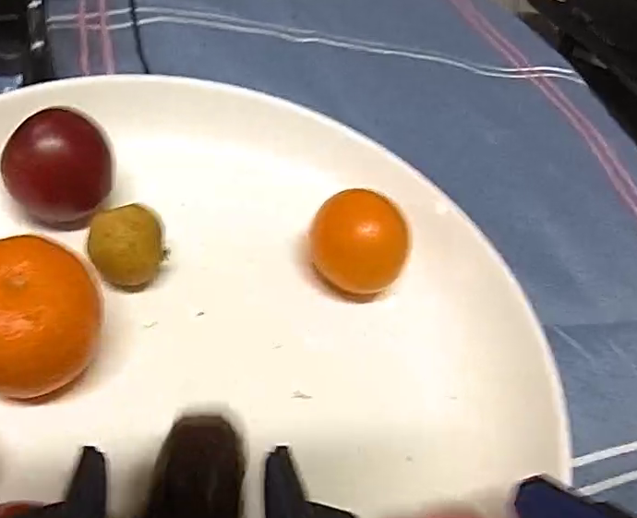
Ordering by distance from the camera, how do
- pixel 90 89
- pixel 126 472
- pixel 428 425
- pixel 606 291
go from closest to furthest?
pixel 126 472
pixel 428 425
pixel 90 89
pixel 606 291

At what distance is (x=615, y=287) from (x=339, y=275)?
7.46 inches

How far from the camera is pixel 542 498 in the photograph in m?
0.14

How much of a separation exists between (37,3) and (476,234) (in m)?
0.21

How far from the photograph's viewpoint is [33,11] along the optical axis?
0.21 m

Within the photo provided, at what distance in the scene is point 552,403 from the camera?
181 mm

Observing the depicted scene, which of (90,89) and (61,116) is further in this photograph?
(90,89)

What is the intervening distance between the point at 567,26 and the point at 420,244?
1.01m

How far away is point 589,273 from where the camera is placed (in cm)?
29.6

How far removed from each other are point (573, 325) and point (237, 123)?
186mm

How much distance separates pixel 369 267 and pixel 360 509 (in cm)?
8.2

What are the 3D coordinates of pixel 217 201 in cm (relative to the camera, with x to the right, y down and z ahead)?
(-4.0, -2.3, 22.6)

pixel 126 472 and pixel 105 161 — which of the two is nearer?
pixel 126 472

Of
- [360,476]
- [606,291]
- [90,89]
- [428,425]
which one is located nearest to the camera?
[360,476]

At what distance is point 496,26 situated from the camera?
1.644 ft

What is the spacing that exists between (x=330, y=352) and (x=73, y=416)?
0.295ft

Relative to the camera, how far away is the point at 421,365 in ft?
0.68

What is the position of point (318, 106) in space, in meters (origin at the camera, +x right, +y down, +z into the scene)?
(0.002, -0.086, 0.316)

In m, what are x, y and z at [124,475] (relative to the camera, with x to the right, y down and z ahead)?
(-0.053, 0.061, 0.145)

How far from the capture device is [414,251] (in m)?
0.23

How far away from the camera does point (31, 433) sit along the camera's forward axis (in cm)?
14.2

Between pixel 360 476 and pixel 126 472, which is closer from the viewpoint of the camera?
pixel 126 472

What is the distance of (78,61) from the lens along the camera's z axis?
0.943 ft
